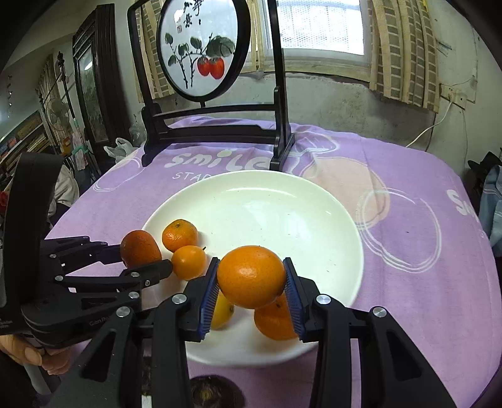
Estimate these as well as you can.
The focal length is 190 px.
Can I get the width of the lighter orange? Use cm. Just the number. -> 3.6
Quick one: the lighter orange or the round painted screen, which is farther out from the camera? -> round painted screen
